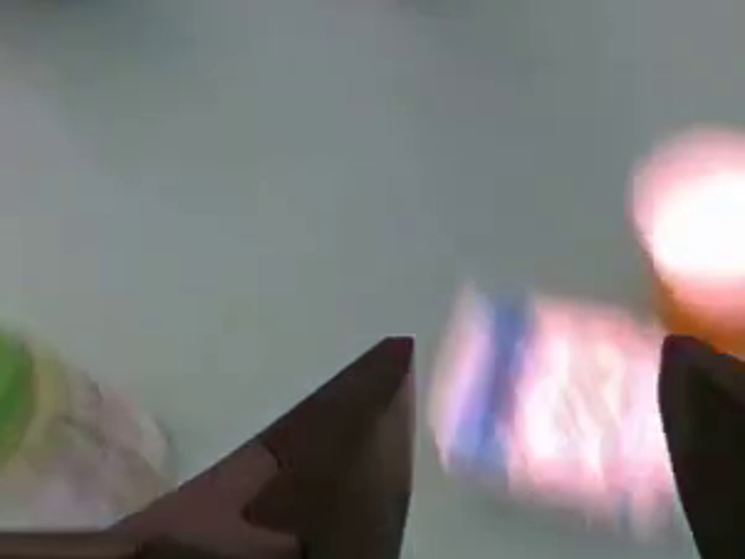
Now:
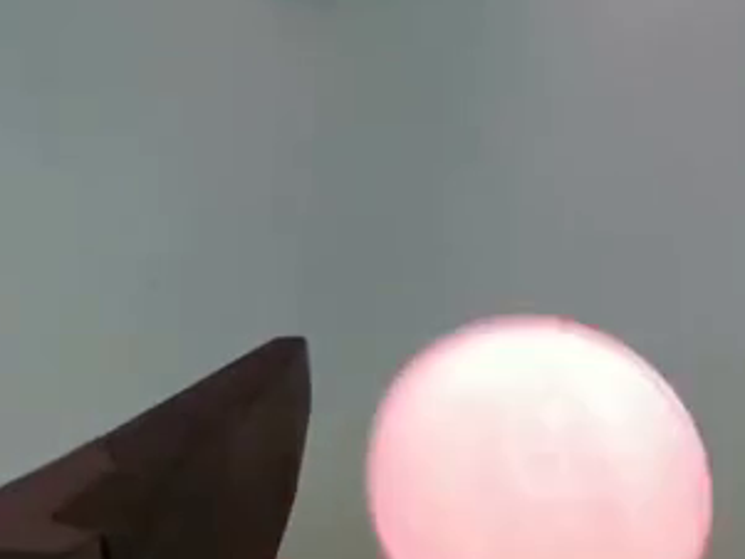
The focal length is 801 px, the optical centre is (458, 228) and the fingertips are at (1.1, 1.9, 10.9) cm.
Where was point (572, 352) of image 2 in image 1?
[733, 182]
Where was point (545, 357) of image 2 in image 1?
[719, 188]
